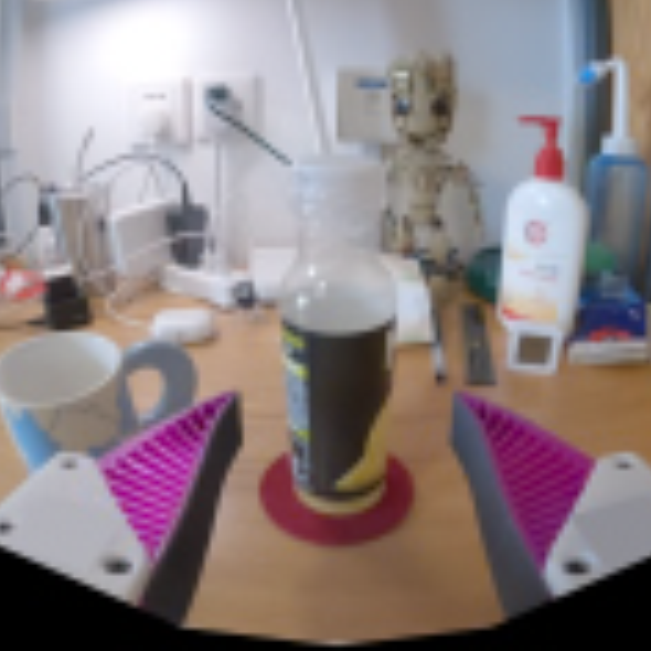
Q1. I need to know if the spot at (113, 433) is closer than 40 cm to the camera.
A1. yes

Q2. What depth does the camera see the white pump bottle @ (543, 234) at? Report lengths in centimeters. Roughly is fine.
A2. 37

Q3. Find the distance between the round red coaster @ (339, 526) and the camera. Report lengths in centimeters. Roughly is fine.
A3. 25

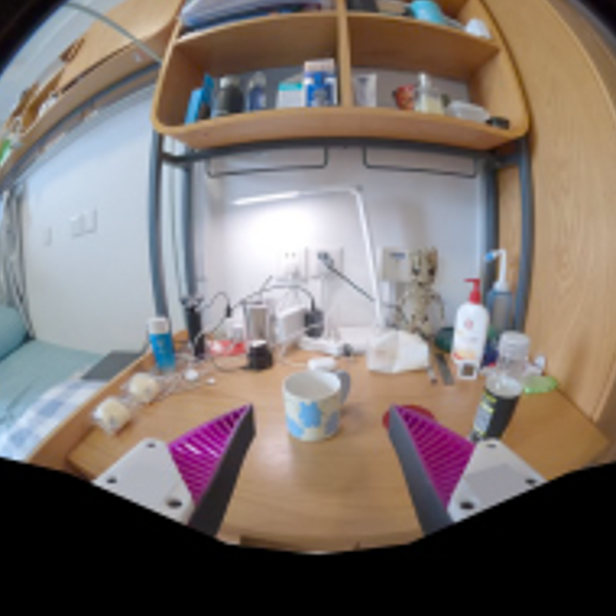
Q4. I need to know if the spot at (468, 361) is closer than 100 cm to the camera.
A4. yes

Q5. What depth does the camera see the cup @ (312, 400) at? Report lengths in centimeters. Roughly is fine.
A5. 36

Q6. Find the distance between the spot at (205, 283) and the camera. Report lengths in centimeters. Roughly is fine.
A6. 82

